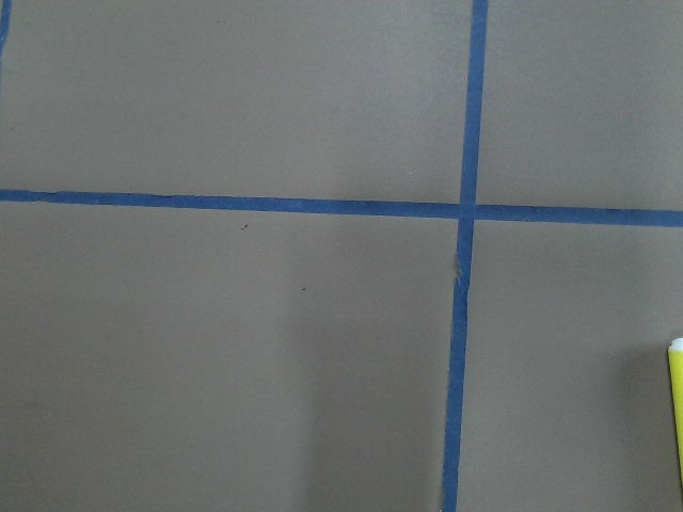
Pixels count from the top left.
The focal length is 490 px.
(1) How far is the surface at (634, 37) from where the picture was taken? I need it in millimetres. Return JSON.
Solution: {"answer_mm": 317}
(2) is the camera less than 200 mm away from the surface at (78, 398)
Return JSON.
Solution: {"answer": false}
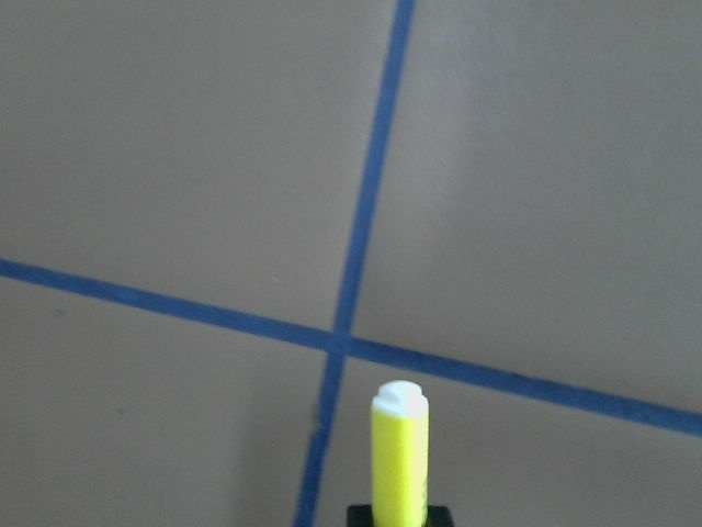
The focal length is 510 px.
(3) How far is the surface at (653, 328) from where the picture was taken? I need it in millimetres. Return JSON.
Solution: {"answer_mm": 256}
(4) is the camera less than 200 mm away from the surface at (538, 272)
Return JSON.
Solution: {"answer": false}
